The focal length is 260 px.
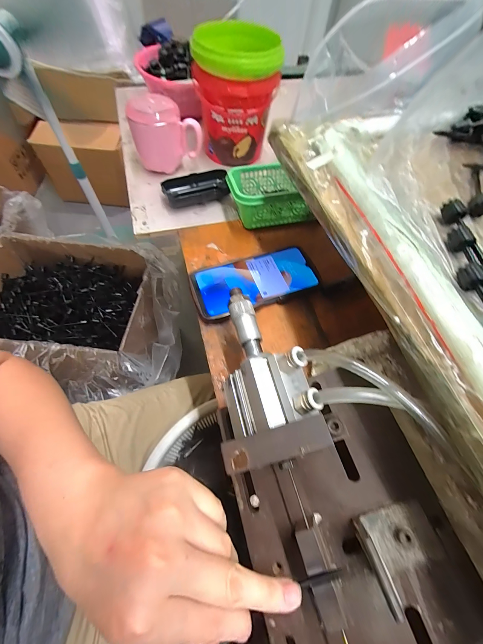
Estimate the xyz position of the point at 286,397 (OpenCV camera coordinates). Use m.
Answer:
(0.033, 0.055, 0.190)

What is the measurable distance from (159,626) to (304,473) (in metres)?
0.135

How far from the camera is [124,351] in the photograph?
585mm

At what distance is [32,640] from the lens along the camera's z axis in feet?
0.734

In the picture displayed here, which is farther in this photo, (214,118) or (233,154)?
(233,154)

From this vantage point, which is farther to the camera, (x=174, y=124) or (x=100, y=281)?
(x=100, y=281)

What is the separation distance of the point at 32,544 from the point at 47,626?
0.072 metres

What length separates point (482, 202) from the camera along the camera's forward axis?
0.214 metres

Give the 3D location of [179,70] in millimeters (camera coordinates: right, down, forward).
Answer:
(-117, -476, 487)

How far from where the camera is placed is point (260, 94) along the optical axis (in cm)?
38.7

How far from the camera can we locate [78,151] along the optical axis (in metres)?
1.221

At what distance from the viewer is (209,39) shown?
1.286 ft

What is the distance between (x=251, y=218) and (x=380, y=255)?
0.734ft

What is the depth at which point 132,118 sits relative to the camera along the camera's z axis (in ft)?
1.242

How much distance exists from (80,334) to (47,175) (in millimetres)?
1304

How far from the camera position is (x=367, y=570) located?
18.2 cm

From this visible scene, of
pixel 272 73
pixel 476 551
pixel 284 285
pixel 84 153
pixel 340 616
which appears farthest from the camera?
pixel 84 153

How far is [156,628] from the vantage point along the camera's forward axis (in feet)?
0.372

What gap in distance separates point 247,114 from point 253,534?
535 mm

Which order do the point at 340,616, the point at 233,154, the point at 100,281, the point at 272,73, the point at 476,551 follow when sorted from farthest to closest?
the point at 100,281 > the point at 233,154 > the point at 272,73 > the point at 476,551 > the point at 340,616

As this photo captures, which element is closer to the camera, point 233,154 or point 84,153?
point 233,154

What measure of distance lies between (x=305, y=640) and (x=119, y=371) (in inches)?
20.64

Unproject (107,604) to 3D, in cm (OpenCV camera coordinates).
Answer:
(-6.0, 12.7, 11.5)
